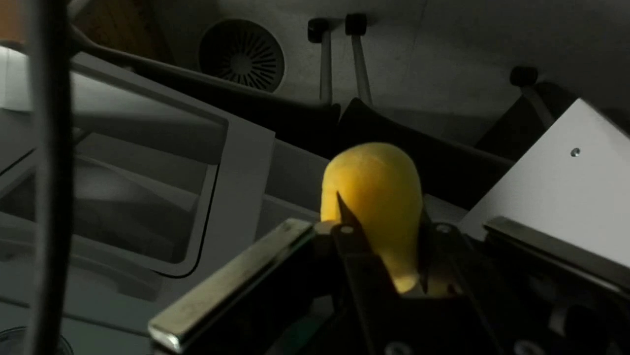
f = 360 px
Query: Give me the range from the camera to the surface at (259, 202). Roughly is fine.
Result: about 0.39 meters
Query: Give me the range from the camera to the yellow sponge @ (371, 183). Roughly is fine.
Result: about 0.14 meters
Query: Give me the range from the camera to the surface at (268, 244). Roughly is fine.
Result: about 0.12 meters
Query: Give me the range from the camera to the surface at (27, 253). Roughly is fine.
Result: about 0.23 meters
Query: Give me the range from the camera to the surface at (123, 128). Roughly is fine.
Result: about 0.30 meters
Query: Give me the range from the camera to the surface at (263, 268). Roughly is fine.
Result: about 0.11 meters
